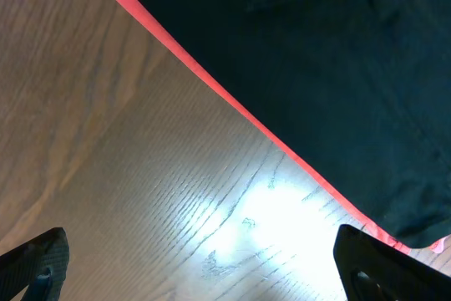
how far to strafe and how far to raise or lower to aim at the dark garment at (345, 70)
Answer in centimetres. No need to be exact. right by 14; up by 3
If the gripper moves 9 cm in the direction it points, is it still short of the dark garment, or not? Yes
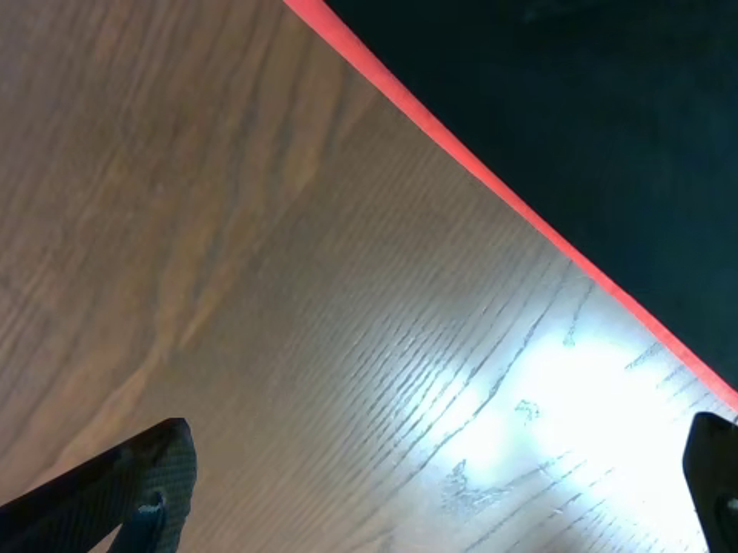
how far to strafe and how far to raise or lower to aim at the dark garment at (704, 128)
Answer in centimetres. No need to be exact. right by 14; up by 3
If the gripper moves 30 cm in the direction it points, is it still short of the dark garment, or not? No
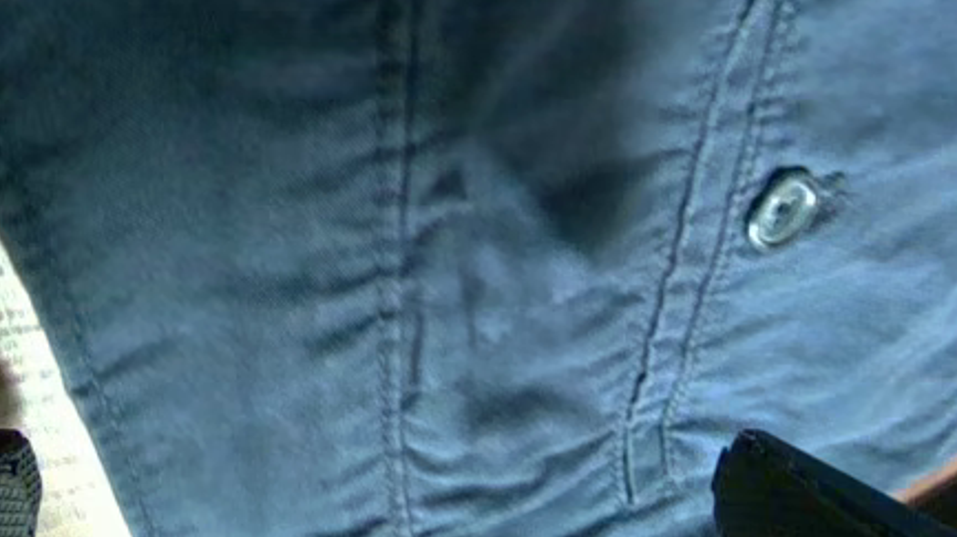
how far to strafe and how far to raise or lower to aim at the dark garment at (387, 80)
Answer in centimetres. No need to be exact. right by 0; up by 5
